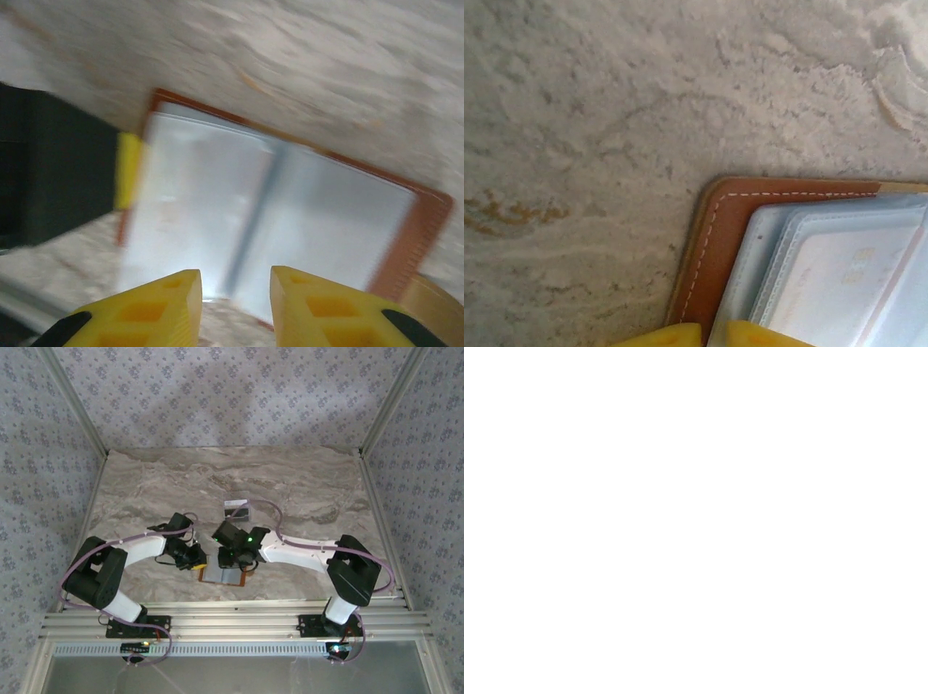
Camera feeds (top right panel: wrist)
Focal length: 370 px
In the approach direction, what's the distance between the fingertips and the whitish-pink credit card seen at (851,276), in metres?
0.022 metres
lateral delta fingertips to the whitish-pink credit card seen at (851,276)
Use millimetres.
Right 42 millimetres
